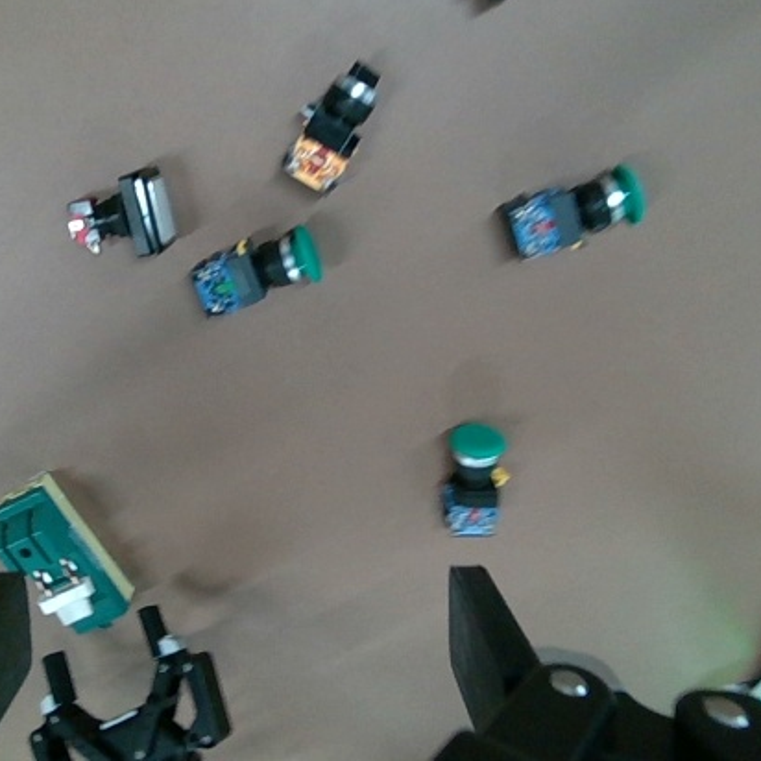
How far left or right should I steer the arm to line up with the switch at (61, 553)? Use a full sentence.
The left/right displacement of the switch at (61, 553) relative to the tool tip is 14.4 centimetres to the left.
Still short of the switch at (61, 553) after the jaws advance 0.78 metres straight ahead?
no
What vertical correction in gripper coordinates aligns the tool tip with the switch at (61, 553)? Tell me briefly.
It's 14.1 centimetres down in the gripper's frame.
